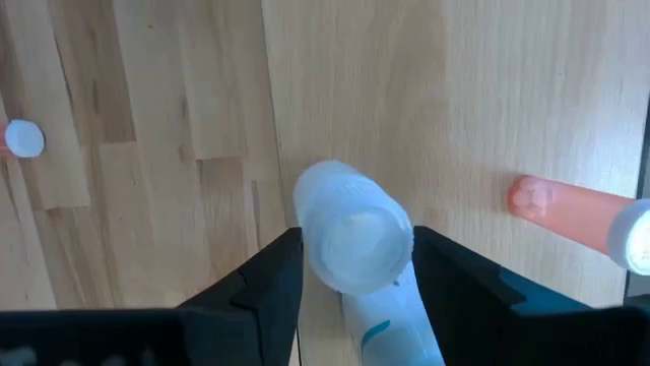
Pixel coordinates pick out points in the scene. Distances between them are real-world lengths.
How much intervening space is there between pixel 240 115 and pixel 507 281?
254mm

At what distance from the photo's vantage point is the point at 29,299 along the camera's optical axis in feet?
0.914

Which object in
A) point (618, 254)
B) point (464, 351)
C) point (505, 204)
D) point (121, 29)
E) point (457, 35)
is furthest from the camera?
point (121, 29)

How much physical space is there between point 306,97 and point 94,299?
0.284m

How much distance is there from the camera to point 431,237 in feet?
0.312

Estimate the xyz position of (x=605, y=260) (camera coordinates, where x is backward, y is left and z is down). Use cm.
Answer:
(-19.2, -16.2, 4.5)

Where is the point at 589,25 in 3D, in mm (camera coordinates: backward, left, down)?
(-162, -129, -79)

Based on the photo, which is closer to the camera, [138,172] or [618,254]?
[618,254]

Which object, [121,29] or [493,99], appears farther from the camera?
[121,29]

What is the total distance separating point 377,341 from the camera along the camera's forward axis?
105 millimetres

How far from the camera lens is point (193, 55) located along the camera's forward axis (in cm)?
26.4

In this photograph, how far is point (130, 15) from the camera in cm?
25.0

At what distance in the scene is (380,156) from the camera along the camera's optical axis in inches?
6.10

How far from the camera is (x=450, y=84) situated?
0.155 m

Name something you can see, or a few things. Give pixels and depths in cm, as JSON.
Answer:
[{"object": "orange-pink bottle", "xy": [569, 215], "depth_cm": 13.9}, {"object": "white bottle", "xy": [354, 242], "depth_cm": 9.4}]

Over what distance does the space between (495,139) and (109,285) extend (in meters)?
0.326

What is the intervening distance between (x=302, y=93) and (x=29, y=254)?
28.9 cm

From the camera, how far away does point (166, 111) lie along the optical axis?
26.9cm
